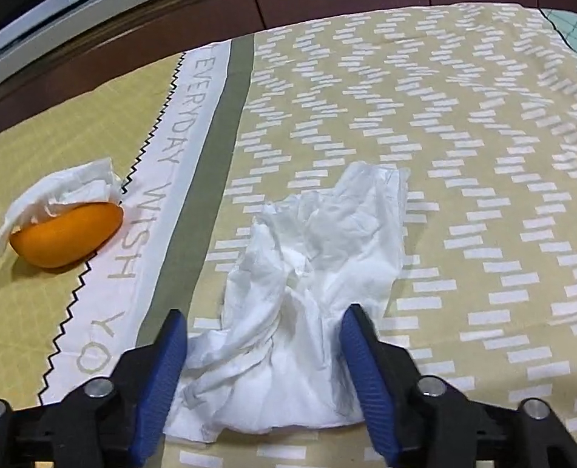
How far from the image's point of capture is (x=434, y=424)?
66 mm

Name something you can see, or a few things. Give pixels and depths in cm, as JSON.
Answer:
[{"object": "patterned yellow tablecloth", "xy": [471, 182], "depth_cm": 16.0}]

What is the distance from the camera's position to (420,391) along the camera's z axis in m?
0.076

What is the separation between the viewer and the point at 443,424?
0.216 ft

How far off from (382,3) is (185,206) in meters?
0.628

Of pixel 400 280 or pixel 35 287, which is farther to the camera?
pixel 35 287

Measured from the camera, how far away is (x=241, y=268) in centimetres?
13.6

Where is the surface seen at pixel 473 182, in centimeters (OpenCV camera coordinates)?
(8.8, -2.4, 16.0)

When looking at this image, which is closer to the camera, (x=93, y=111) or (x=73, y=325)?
(x=73, y=325)

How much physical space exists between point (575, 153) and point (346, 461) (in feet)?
0.617

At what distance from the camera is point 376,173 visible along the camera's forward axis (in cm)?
15.3

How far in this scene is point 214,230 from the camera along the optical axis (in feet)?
0.587

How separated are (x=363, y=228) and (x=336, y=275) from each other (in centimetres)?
2.2

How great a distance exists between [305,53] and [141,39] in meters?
0.431

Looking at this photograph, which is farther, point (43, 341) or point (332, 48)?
point (332, 48)

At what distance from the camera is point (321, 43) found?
0.278m

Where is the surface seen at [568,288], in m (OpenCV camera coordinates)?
(0.113, 0.022, 0.118)

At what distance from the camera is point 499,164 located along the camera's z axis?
163 mm
